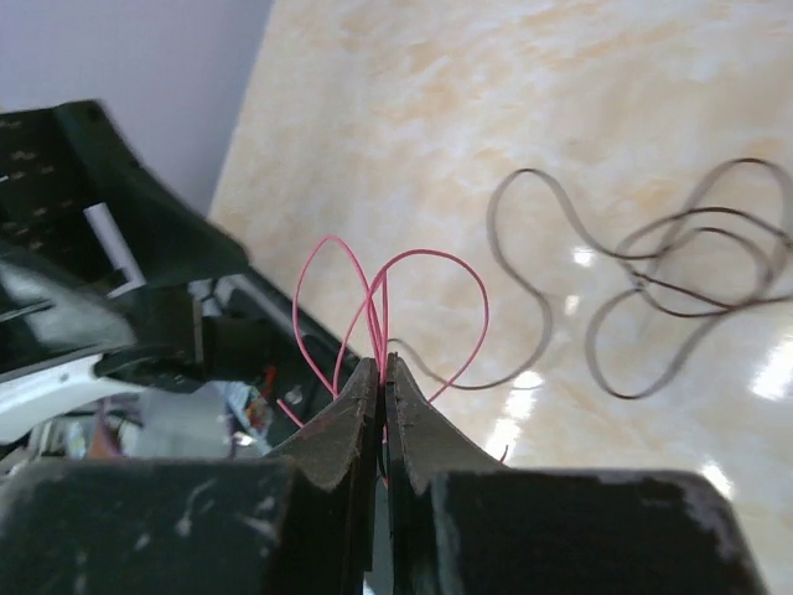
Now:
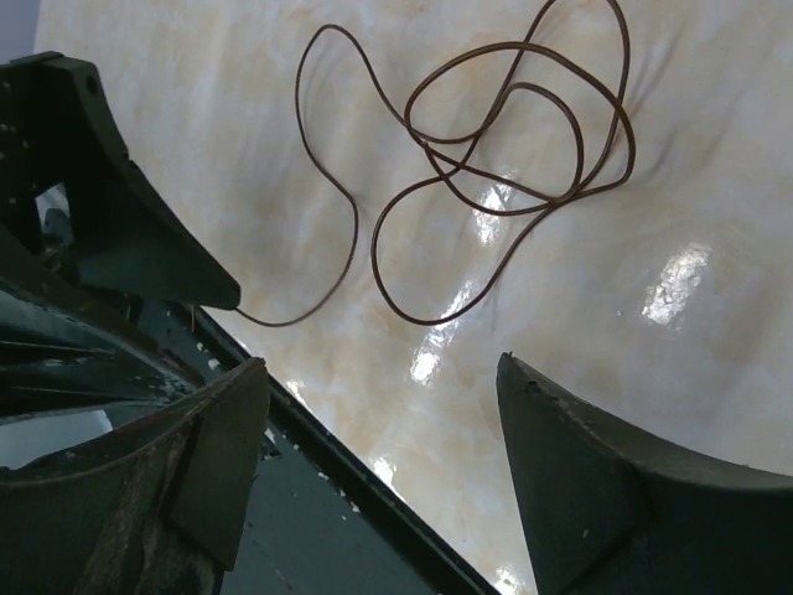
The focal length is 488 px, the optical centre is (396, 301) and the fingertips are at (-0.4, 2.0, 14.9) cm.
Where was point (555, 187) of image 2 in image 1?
[732, 298]
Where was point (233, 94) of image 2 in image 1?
[423, 208]
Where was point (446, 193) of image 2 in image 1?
[632, 299]
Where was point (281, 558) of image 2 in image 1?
out of view
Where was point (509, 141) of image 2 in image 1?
[688, 262]
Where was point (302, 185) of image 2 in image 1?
[491, 283]
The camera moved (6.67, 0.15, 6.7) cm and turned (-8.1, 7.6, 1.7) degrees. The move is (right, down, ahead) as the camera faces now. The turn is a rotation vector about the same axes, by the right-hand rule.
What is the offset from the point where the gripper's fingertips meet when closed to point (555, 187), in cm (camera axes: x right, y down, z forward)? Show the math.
Same point in image 1: (732, 298)
Lens distortion: small
Without the rotation = (732, 298) rotated by (8.1, -7.6, -1.7) degrees = (646, 223)
Parallax in x = 646 - 555 = 91 px
Pixels from centre = 646 - 396 = 250 px
Depth = (focal length × move right - pixels from centre × move ahead) / parallax = (488 × 6.67 - 250 × 6.7) / 91 = (3254.96 - 1675) / 91 = 1579.96 / 91 = 17.4 cm
Right of the camera = (x - centre x) × depth / focal length = (555 - 396) × 17.4 / 488 = 5.7 cm
Down from the camera = (y - centre y) × depth / focal length = (187 - 301) × 17.4 / 488 = -4.1 cm
Offset = (right, down, depth) - fingertips = (5.7, -4.1, 17.4) - (-0.4, 2.0, 14.9) = (6.1, -6.1, 2.5) cm
Would closing now pinch that exact spot? no
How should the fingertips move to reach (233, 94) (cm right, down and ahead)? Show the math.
Same point in image 1: (423, 208)
Lens distortion: small
Without the rotation = (423, 208) rotated by (8.1, -7.6, -1.7) degrees = (354, 134)
Parallax in x = 354 - 233 = 121 px
Pixels from centre = 354 - 396 = -42 px
Depth = (focal length × move right - pixels from centre × move ahead) / parallax = (488 × 6.67 - (-42) × 6.7) / 121 = (3254.96 - (-281.4)) / 121 = 3536.36 / 121 = 29.2 cm
Right of the camera ≈ -9.9 cm
Down from the camera ≈ -12.5 cm
Offset = (right, down, depth) - fingertips = (-9.9, -12.5, 29.2) - (-0.4, 2.0, 14.9) = (-9.5, -14.5, 14.3) cm
Would closing now pinch that exact spot? no
